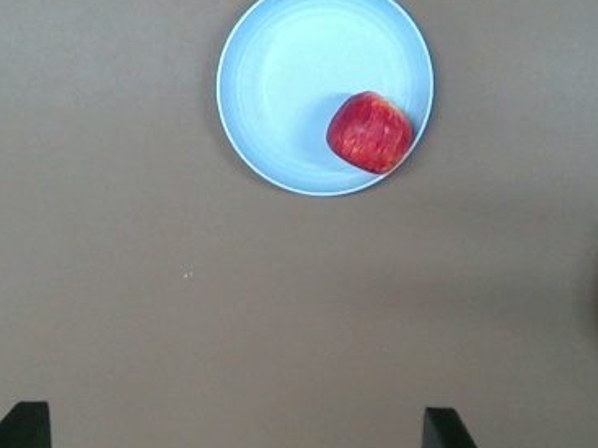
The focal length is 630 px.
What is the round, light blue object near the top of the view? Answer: A light blue plate.
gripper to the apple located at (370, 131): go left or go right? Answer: Confirmed: right.
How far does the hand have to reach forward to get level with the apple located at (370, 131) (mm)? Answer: Looks like 404 millimeters.
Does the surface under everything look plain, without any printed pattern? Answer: Yes, it is a plain brownish-grey surface.
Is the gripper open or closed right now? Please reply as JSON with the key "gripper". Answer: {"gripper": "open"}
